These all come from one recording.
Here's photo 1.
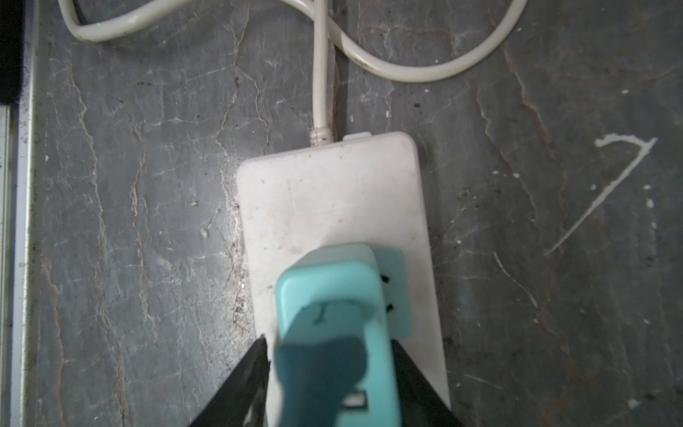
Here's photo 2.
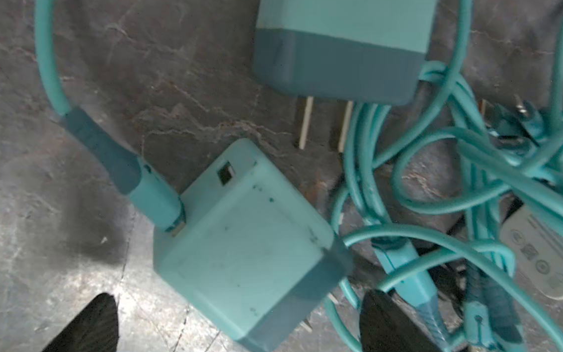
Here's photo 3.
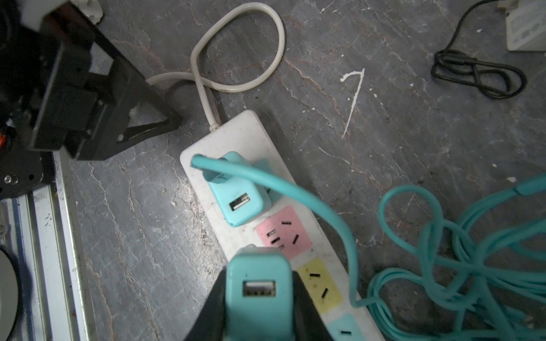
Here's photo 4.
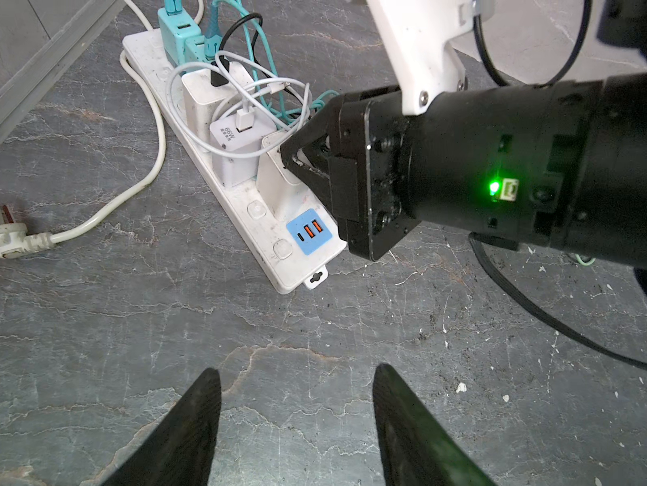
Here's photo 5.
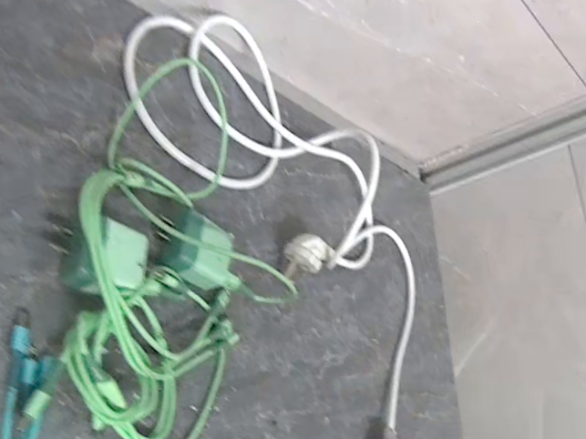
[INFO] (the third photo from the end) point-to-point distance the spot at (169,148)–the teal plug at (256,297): 7 inches.
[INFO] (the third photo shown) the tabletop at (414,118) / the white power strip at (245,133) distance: 6 inches.
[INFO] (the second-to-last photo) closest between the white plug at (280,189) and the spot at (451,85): The spot at (451,85).
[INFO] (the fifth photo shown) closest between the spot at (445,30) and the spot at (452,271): The spot at (445,30).
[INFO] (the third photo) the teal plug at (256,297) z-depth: 3 inches.
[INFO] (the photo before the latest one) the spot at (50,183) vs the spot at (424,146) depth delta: 4 inches.
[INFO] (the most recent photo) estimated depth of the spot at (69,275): 15 inches.
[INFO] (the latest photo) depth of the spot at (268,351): 20 inches.
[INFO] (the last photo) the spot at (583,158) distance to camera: 30 inches.
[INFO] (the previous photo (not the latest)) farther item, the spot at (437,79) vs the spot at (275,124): The spot at (275,124).
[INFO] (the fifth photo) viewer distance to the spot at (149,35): 20 inches.
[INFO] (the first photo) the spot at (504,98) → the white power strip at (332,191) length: 4 inches.
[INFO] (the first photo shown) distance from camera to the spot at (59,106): 6 inches.
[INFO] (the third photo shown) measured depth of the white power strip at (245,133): 6 inches.
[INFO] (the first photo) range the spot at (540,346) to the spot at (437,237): 3 inches.
